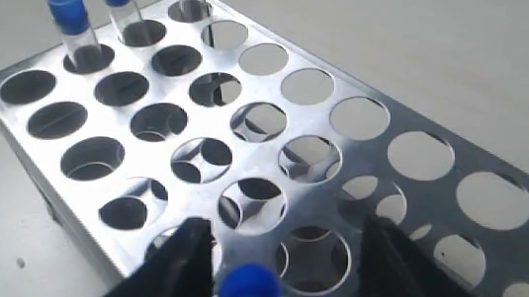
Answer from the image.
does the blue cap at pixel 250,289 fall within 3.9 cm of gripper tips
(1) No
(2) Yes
(2)
